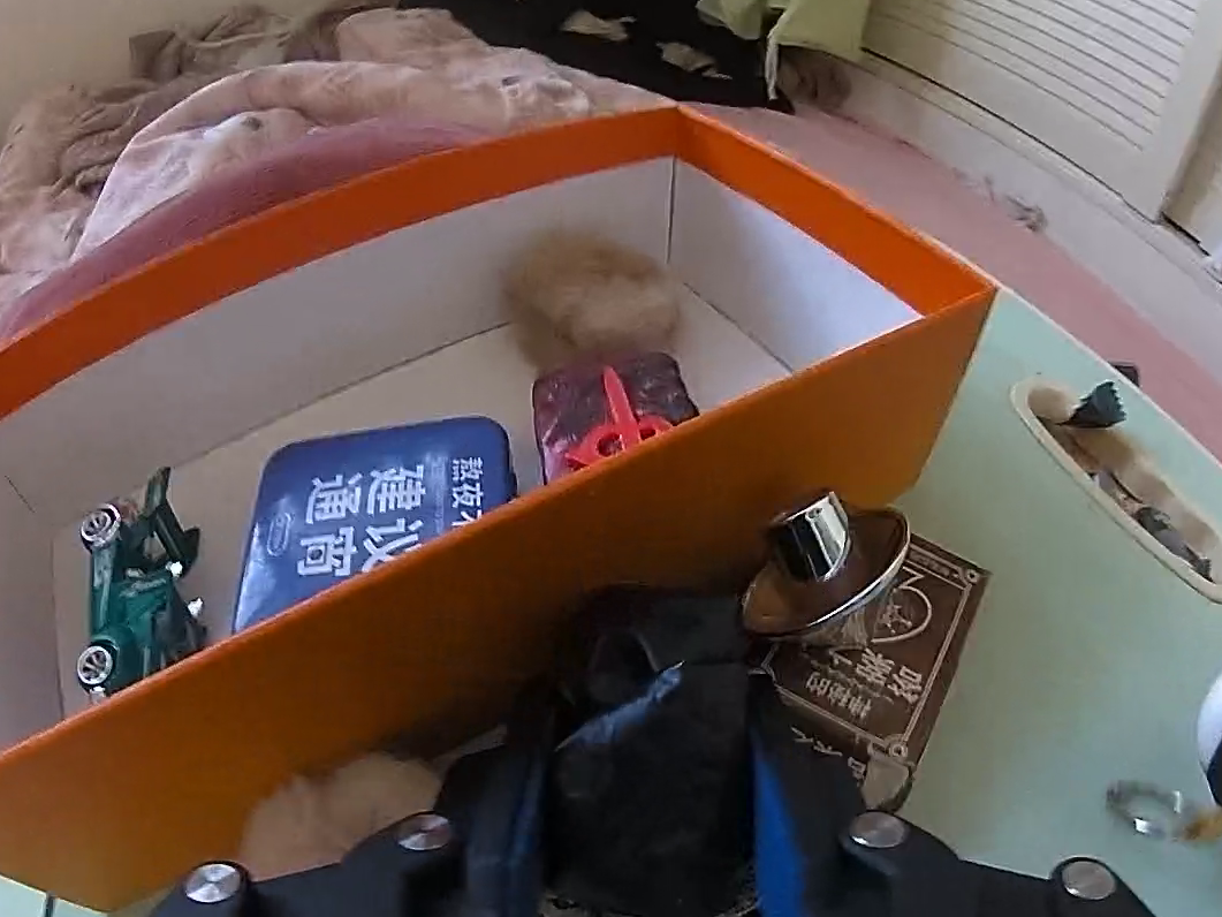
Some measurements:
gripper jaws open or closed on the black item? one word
Closed
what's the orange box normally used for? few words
storing or packaging things
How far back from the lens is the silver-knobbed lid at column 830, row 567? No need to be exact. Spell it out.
twelve centimetres
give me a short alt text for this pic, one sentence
A gripper holds a black item beside an orange box containing a green model car, a blue tin and other small items.
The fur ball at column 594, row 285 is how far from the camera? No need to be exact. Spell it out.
nineteen centimetres
